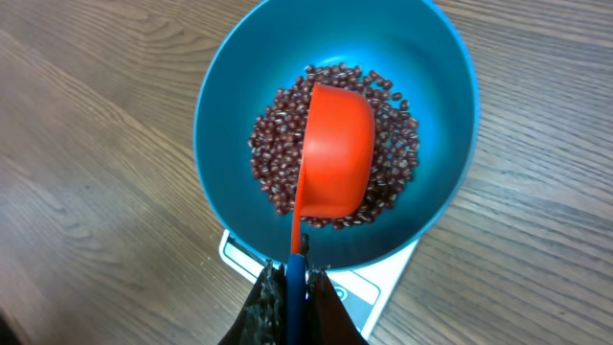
Prompt: Range to the blue bowl at (215, 105)? Tell me briefly.
Response: Depth: 21.4 cm.

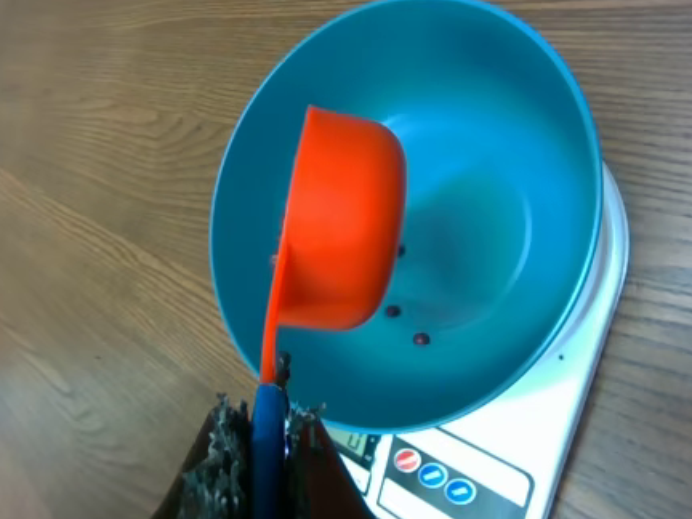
Prompt: Range to the bowl at (495, 201)? Tell me briefly.
Response: Depth: 24.3 cm.

